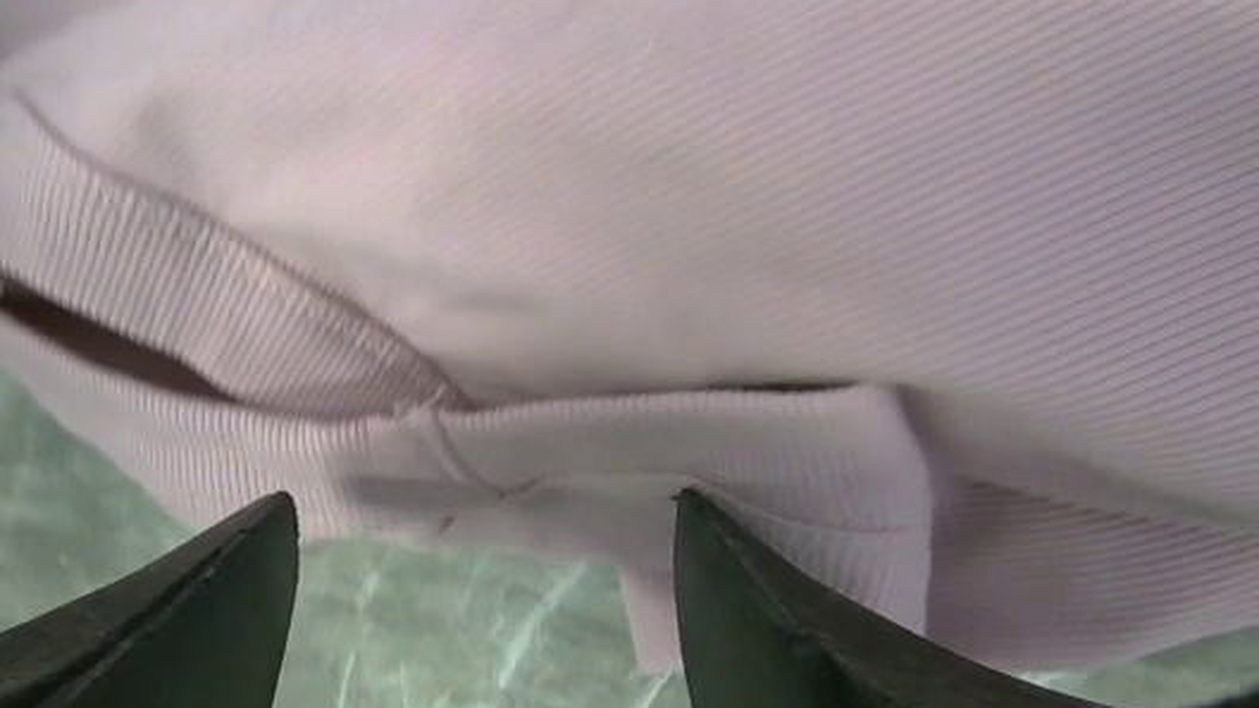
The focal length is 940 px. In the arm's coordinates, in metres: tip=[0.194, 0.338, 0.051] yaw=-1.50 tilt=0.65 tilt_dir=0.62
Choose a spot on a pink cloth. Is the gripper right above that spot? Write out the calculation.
Pink cloth: pixel (425, 184)
Where the gripper would land: (503, 502)
Gap right in the image ≈ -0.006 m
Gap up in the image ≈ 0.054 m
Image right, in the arm's axes = (cos(yaw), sin(yaw)) = (cos(-1.50), sin(-1.50)) = (0.071, -0.997)
Image up, in the arm's axes = (-sin(yaw), cos(yaw)) = (0.997, 0.071)
Move = gap right × image right + gap up × image up = -0.006 × (0.071, -0.997) + 0.054 × (0.997, 0.071) = (0.053, 0.010) m
Target = tip + move = (0.194, 0.338) + (0.053, 0.010) = (0.247, 0.348) m
Distance to move = √(0.053² + 0.010²) = 0.054 m
Lined up (within 0.02 m)? 0.054 ≥ 0.02, so no
